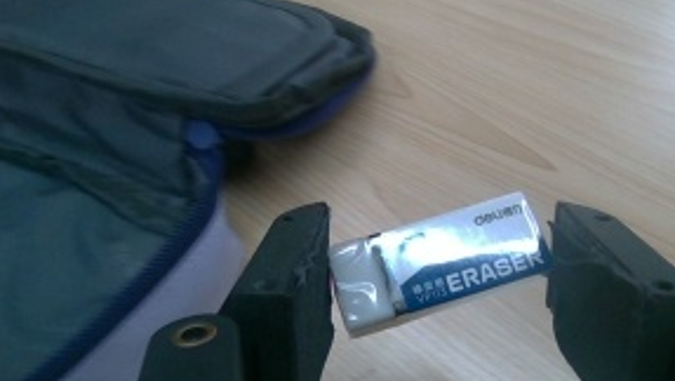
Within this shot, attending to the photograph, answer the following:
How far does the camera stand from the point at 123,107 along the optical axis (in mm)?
198

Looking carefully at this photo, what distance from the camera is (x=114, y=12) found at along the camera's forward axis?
0.772ft

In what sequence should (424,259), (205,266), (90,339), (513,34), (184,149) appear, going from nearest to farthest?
(424,259)
(90,339)
(205,266)
(184,149)
(513,34)

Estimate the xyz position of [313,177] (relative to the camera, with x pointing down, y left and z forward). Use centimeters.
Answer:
(-0.5, 0.9, 21.5)

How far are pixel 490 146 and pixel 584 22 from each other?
0.10 metres

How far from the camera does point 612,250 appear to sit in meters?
0.07

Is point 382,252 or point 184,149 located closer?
point 382,252

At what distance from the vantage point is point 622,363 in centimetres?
6.9

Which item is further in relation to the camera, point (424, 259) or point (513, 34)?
point (513, 34)

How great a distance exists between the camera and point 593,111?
22.0 cm

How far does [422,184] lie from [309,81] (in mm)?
60

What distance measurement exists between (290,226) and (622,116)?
0.19m

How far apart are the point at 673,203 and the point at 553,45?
98 mm

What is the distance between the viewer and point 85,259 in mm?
195

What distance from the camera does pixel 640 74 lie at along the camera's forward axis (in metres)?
0.23

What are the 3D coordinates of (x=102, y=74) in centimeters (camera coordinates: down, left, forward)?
(-4.2, 8.4, 19.8)

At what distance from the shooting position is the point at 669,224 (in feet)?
0.61

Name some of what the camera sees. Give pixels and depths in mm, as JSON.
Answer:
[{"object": "case", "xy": [41, 168], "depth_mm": 221}, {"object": "white eraser", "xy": [440, 262], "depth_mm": 95}]
